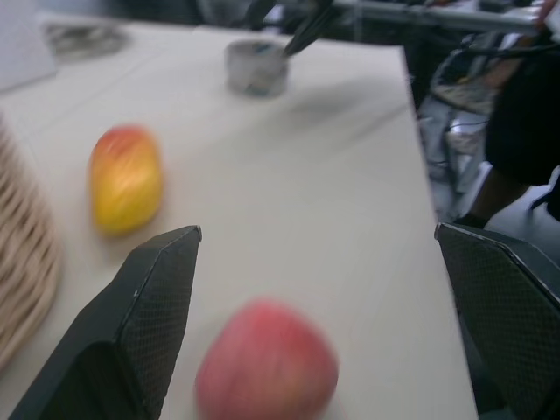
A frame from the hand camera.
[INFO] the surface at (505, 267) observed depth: 2.9 inches
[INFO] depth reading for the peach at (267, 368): 5.2 inches
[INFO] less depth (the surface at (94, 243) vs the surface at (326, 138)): the surface at (94, 243)
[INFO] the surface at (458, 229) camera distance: 3.7 inches
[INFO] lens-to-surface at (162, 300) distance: 2.8 inches
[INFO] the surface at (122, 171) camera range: 8.9 inches
